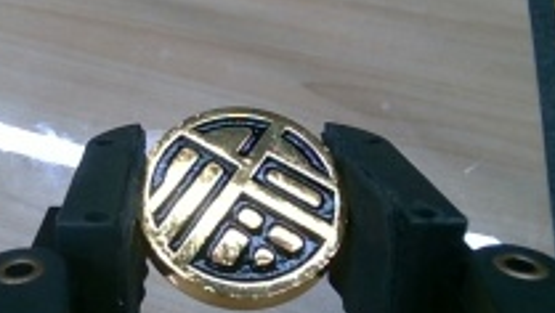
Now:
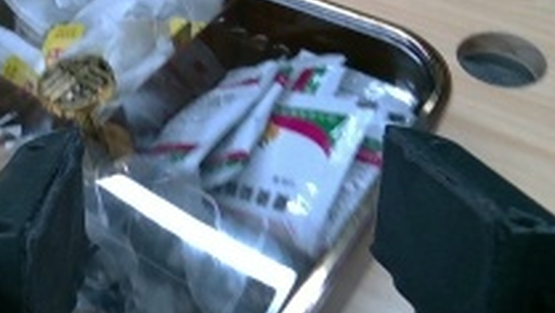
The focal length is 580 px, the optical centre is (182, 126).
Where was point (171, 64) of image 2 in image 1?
out of view
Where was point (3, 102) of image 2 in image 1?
out of view
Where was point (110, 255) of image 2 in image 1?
out of view
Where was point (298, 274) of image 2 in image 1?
out of view
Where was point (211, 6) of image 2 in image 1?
out of view
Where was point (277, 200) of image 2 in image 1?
out of view
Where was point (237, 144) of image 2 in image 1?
out of view
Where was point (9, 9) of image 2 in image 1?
out of view
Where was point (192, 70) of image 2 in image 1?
out of view
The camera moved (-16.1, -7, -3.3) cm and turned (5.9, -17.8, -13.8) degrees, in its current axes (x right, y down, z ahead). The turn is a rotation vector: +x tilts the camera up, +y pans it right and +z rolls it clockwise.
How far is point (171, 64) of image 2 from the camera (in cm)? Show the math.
Match in image 1: out of view, so can't triangulate
Depth by eye ≈ 29.6 cm
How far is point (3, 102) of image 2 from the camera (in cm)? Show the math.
Match in image 1: out of view, so can't triangulate
Depth by eye ≈ 30.1 cm
